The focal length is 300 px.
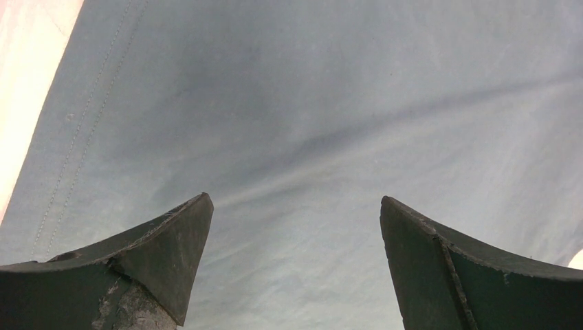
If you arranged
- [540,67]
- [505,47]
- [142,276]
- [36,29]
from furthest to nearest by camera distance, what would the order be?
[540,67] > [505,47] > [36,29] > [142,276]

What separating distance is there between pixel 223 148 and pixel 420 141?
167 mm

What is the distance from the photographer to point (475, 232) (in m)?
0.33

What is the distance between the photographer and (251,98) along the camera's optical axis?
0.19 m

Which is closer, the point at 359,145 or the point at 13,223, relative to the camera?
the point at 13,223

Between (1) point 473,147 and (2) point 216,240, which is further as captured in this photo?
(1) point 473,147

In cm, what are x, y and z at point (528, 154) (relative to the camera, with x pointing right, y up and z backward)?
(25.7, 1.5, -32.6)

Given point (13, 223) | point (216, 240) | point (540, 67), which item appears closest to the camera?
point (13, 223)

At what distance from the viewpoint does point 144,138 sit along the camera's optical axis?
0.17 m

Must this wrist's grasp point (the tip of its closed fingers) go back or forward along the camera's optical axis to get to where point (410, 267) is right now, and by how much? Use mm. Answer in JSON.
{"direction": "back", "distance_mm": 40}

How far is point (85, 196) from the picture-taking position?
0.17 meters

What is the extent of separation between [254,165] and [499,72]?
23.9 cm

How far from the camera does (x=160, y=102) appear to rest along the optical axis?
168 millimetres

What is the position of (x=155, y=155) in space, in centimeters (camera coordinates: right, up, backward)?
(-8.4, 0.7, -17.5)

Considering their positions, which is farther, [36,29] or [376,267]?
[376,267]

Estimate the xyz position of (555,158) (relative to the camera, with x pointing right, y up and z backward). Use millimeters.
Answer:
(309, 11, -351)

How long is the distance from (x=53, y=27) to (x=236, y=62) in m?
0.09

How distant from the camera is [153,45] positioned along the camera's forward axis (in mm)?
158

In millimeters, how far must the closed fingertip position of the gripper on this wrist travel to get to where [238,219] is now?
75

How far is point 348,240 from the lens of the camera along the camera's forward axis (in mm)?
258

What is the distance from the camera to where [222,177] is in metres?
0.20

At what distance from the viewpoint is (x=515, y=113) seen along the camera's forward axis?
29.6 cm

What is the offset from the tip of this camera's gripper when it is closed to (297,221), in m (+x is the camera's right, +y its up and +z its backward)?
(0.002, -0.024, -0.081)

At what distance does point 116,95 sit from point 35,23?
0.142 ft

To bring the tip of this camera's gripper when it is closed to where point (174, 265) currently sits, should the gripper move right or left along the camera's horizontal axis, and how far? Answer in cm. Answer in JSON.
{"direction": "left", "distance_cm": 4.2}

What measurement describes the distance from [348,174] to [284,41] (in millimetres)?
110

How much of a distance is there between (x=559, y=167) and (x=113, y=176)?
0.47 metres
